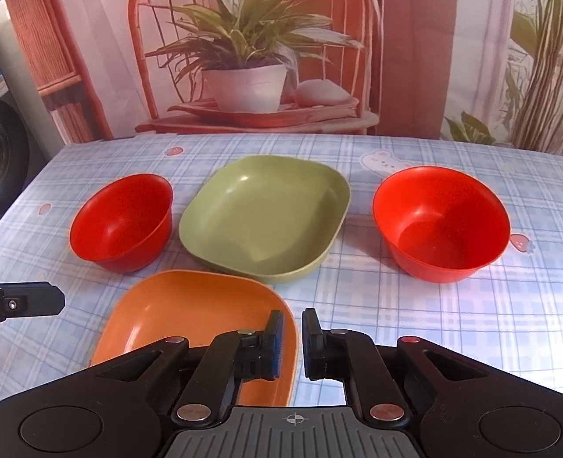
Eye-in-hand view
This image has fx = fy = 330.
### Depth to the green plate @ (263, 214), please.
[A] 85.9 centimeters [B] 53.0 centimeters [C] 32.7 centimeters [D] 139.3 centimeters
C

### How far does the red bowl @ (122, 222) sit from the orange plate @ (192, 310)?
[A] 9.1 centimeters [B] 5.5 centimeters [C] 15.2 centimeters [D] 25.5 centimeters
C

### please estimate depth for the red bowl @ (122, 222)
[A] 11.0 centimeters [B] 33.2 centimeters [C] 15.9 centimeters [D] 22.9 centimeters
B

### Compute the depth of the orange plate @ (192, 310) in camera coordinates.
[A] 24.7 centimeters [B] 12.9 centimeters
A

